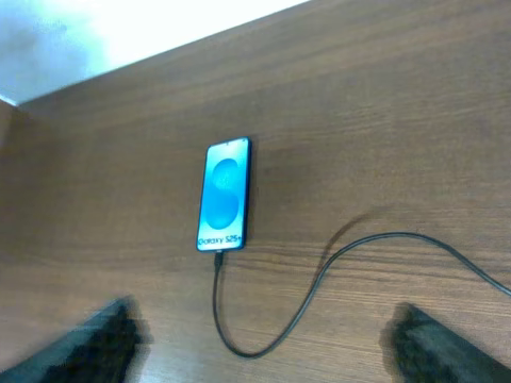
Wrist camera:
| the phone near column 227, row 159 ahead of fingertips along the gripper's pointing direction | 39.5cm. |
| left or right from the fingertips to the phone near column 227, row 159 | Left. |
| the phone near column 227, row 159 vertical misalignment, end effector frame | 9.3cm down. |
